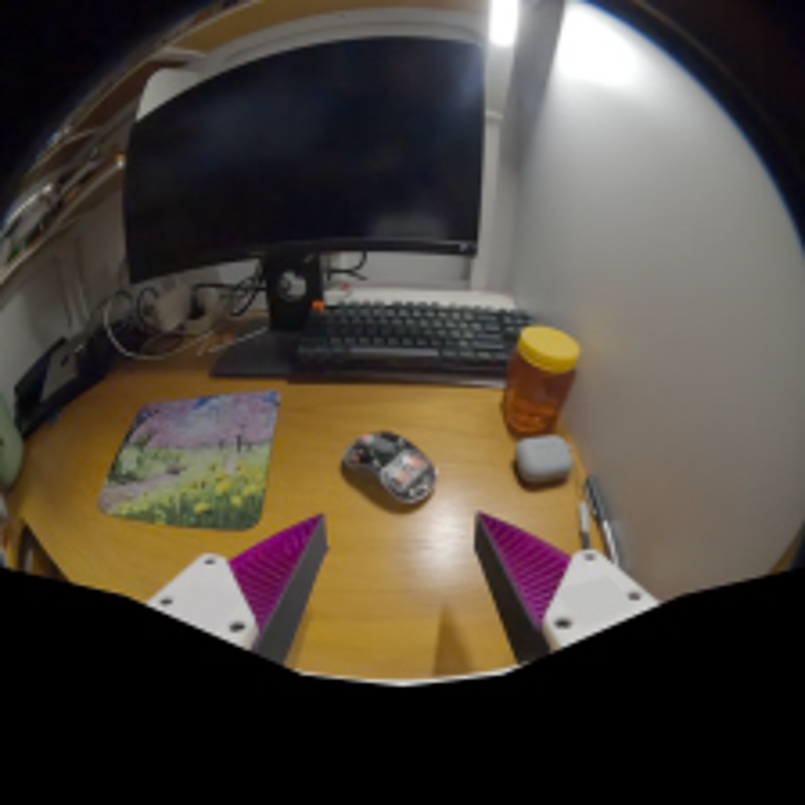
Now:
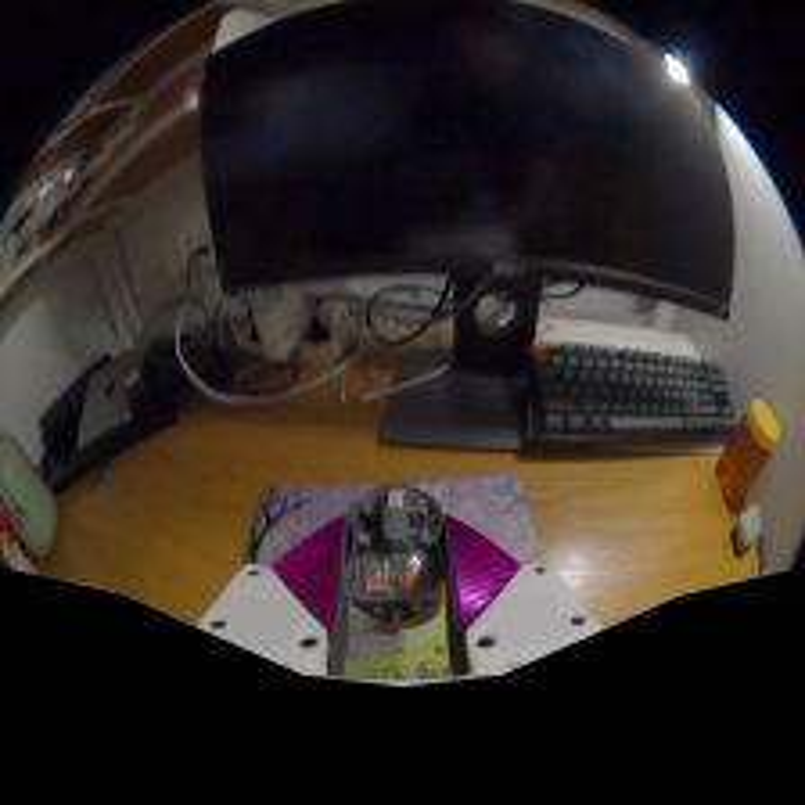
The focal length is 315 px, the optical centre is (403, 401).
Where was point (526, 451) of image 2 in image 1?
[294, 375]
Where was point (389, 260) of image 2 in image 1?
[200, 258]
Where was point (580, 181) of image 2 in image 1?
[297, 186]
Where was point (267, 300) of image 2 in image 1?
[164, 288]
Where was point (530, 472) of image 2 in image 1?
[292, 389]
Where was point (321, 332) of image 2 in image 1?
[198, 312]
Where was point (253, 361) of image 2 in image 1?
[155, 334]
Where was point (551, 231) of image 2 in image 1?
[279, 224]
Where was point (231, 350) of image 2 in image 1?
[144, 328]
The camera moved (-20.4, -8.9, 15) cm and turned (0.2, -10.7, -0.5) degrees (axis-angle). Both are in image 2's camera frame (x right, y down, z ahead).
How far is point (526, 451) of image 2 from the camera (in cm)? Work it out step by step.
In image 1: (294, 375)
Lens distortion: too large to triangulate
Estimated depth ≈ 31.9 cm
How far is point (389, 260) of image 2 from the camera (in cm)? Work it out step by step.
In image 1: (200, 258)
Lens distortion: too large to triangulate
Estimated depth ≈ 23.7 cm
